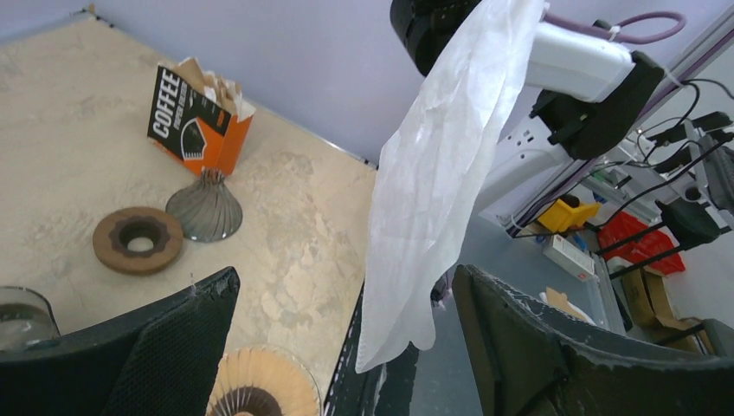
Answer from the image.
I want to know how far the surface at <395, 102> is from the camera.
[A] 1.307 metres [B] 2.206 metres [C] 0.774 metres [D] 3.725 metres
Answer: C
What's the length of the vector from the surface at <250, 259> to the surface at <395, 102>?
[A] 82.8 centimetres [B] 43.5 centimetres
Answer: B
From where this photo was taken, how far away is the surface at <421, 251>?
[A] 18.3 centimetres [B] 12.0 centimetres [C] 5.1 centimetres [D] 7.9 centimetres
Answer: B
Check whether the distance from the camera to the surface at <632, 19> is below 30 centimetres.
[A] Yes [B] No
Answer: B
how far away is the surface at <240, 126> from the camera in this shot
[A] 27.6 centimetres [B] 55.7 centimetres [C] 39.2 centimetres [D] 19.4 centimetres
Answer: B
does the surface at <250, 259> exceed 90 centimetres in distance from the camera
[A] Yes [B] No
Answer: B
